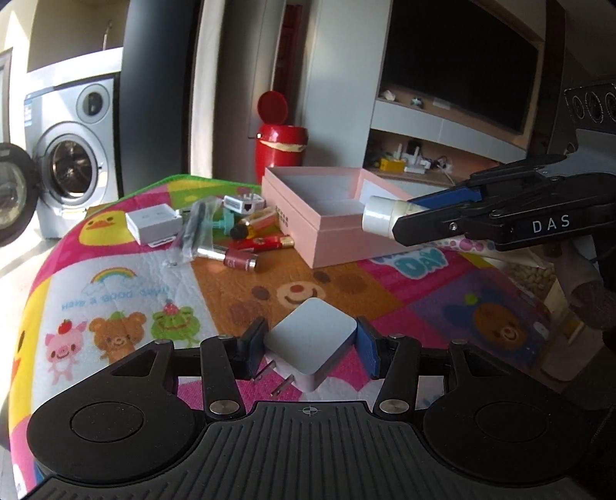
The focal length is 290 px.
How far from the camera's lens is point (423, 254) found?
16.32 inches

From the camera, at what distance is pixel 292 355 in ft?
0.40

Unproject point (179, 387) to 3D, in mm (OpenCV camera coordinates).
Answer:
(-96, 100, 183)

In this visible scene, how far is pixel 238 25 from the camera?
1071 mm

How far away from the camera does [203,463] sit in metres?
0.04

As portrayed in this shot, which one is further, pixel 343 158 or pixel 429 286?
pixel 343 158

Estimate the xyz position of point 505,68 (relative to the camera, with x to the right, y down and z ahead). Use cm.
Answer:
(170.1, -160.2, 165.0)

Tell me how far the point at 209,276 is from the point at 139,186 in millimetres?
1173

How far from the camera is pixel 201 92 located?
1.03m

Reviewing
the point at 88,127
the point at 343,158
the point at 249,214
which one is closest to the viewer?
the point at 249,214

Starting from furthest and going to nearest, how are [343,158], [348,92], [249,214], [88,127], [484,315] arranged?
[343,158], [348,92], [88,127], [249,214], [484,315]

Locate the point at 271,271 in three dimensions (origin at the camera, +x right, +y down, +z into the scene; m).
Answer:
(-0.043, 0.021, 0.330)

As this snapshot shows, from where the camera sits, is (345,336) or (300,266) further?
(300,266)

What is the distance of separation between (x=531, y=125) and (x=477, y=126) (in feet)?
2.37

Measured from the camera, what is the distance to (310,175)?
498 mm

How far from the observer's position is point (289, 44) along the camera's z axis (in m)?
1.55

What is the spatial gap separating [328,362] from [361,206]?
449mm

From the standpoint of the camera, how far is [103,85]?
0.86 m

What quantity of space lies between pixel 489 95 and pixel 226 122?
2087 millimetres

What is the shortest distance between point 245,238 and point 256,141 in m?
1.10

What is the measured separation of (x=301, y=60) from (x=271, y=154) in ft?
2.82

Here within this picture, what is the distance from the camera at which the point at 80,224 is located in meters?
0.36

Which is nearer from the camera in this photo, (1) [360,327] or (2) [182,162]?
(1) [360,327]
